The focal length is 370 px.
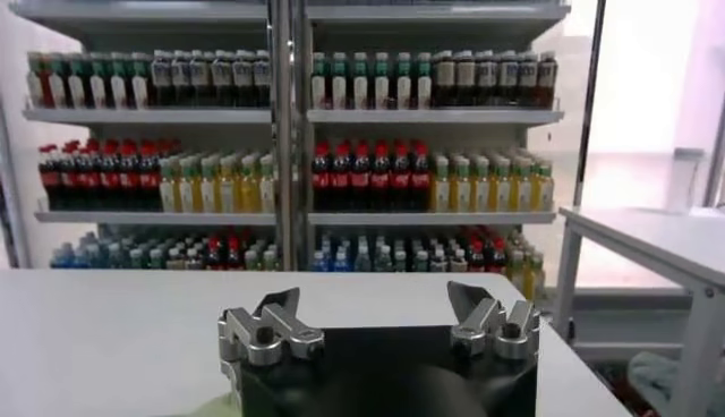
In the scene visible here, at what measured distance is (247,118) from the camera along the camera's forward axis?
4.136 feet

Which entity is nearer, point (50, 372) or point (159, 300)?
point (50, 372)

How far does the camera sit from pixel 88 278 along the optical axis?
1.976 feet

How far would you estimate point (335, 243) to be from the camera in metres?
1.52

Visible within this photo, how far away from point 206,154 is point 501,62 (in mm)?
1124

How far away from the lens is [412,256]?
1440mm

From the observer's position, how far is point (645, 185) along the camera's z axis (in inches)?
75.37

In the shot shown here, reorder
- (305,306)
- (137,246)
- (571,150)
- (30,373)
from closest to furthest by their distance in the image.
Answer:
(30,373) < (305,306) < (137,246) < (571,150)

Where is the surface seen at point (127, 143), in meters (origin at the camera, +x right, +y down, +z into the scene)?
(-0.906, -0.272, 1.415)

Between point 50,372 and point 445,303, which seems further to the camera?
point 445,303

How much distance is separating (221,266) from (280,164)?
462 mm

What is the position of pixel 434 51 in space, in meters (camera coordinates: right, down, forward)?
(0.284, -0.674, 1.545)

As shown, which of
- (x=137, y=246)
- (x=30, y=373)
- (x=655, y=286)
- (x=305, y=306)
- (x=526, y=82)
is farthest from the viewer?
(x=655, y=286)

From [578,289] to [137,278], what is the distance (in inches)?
83.60

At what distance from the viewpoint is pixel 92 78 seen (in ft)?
4.16

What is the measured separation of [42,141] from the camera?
191.3cm

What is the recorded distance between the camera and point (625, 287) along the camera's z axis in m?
2.06

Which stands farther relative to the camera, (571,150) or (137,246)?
(571,150)

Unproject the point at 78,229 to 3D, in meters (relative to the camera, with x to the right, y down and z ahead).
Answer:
(-1.552, 0.079, 2.009)

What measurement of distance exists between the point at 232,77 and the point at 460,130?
0.93 metres

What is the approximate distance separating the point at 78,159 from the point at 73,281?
0.95 metres

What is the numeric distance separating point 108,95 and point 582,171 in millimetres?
1631

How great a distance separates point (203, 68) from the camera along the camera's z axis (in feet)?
4.15
